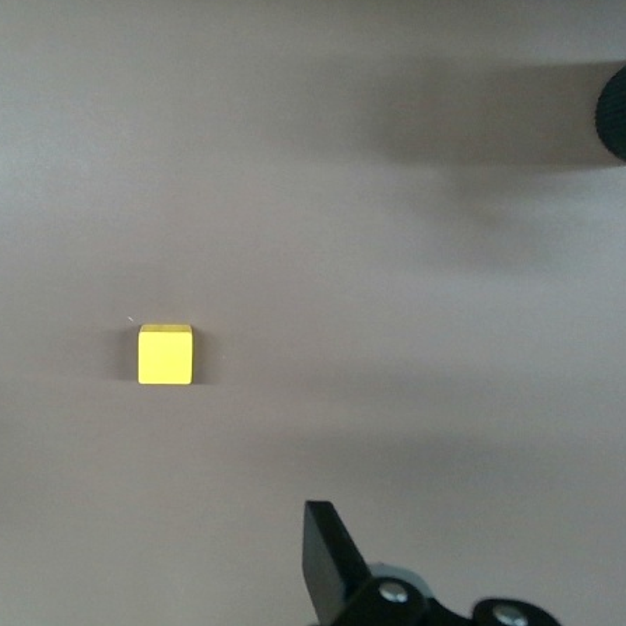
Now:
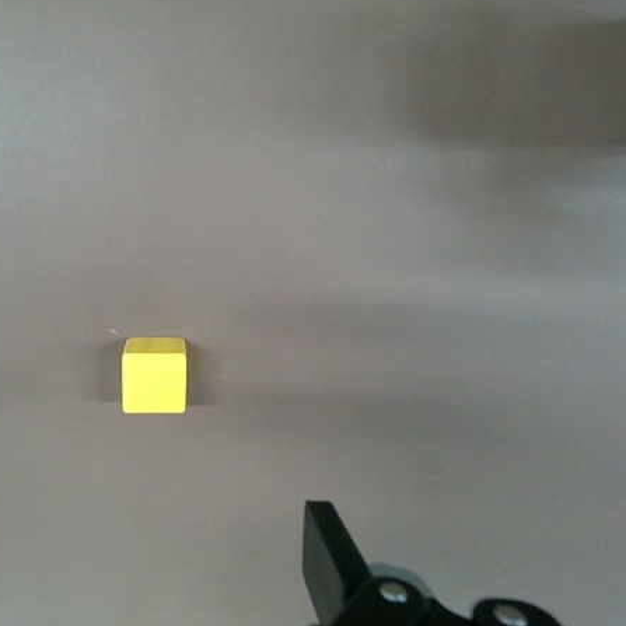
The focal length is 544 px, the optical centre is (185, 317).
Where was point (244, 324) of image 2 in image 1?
[242, 313]
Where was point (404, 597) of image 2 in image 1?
on the gripper
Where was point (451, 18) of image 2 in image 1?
[407, 64]
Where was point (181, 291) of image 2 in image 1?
[188, 285]
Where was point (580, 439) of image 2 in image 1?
[537, 417]
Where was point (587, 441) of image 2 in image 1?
[543, 420]
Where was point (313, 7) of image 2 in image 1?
[295, 55]
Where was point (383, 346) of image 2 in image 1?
[360, 333]
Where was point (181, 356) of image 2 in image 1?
[189, 336]
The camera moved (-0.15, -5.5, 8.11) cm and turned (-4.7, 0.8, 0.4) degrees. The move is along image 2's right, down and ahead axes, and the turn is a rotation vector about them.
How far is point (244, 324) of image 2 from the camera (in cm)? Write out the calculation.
In image 1: (242, 313)
Lens distortion: small
Without the rotation = (242, 313) rotated by (4.7, -0.8, -0.4) degrees = (234, 268)
Parallax in y = 268 − 324 = -56 px
Pixels from centre = 268 − 317 = -49 px
Depth = (focal length × move down − pixels from centre × move ahead) / parallax = (544 × (-5.5) − (-49) × 8.11) / (-56) = (-2992 − (-397.39)) / (-56) = -2594.61 / (-56) = 46.3 cm
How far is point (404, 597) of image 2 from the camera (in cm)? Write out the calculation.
In image 1: it moves with the camera, so can't triangulate
Estimated depth ≈ 10.2 cm
